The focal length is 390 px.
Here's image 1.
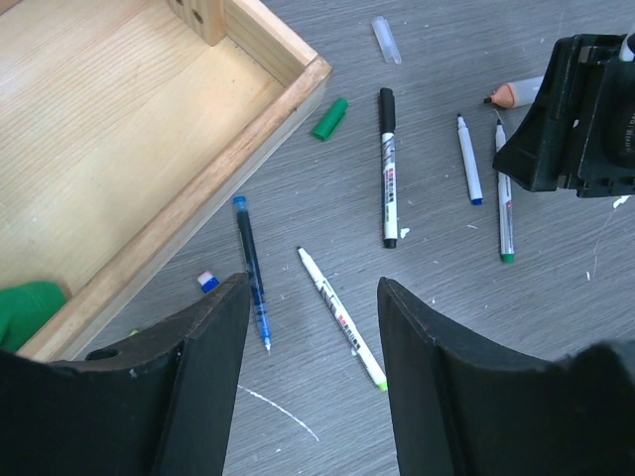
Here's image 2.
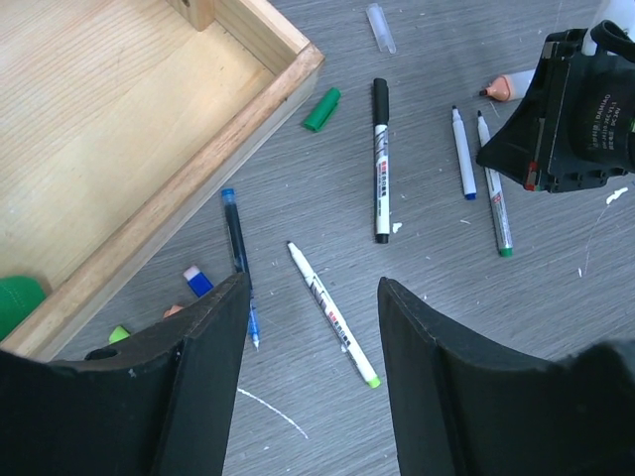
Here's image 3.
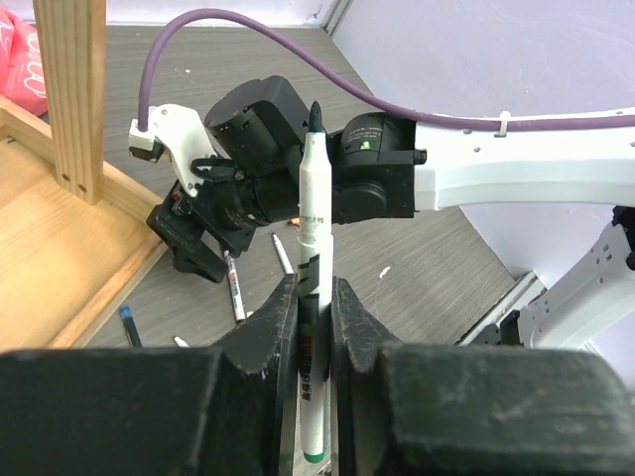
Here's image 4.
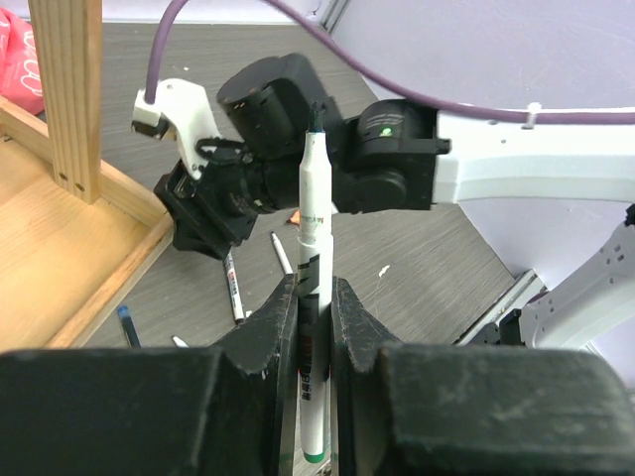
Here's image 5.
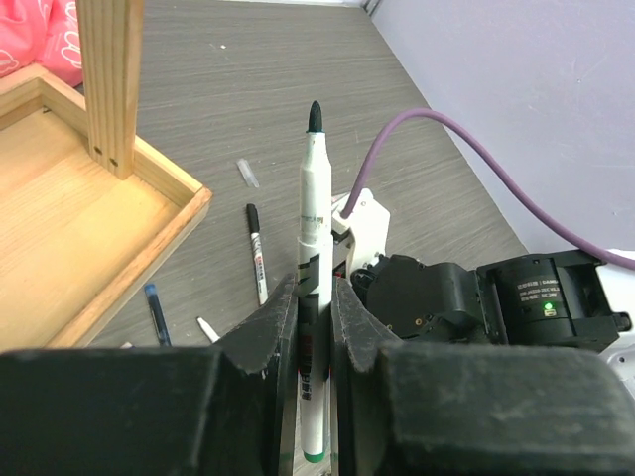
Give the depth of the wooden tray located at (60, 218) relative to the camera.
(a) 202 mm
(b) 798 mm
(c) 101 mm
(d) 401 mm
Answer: (d) 401 mm
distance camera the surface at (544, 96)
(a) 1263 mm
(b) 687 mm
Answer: (b) 687 mm
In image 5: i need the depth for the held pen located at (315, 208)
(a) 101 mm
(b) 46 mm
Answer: (a) 101 mm
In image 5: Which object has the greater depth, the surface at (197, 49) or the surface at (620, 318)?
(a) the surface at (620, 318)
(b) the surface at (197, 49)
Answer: (b) the surface at (197, 49)
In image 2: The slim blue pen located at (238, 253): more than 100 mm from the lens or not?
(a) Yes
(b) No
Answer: (a) Yes
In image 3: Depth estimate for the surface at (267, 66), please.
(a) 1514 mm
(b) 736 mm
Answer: (b) 736 mm
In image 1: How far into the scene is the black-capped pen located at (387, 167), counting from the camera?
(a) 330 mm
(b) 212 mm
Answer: (a) 330 mm
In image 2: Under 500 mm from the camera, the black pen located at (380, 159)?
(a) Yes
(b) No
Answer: (a) Yes
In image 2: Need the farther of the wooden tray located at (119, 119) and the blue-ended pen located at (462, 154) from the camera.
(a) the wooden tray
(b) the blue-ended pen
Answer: (b) the blue-ended pen
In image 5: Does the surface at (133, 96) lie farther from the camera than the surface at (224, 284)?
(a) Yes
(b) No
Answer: (b) No
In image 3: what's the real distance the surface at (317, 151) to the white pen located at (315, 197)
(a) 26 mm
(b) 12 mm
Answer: (b) 12 mm
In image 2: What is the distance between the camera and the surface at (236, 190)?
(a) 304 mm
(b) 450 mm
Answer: (a) 304 mm
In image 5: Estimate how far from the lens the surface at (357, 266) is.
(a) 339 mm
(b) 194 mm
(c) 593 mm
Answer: (a) 339 mm
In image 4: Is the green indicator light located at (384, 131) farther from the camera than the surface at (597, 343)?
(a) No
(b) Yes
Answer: (a) No
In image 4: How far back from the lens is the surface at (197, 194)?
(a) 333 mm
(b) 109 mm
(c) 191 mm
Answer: (a) 333 mm
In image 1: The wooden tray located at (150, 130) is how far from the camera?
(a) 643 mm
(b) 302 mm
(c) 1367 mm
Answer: (b) 302 mm
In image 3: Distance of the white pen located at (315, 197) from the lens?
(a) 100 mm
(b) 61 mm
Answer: (a) 100 mm
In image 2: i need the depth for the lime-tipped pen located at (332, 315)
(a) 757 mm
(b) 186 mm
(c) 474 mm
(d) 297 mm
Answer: (d) 297 mm
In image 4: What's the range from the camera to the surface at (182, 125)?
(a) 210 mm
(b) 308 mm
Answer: (b) 308 mm
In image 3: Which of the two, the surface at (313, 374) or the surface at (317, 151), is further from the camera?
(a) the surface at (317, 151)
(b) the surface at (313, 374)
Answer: (b) the surface at (313, 374)
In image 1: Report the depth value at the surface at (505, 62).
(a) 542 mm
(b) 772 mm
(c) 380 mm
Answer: (c) 380 mm
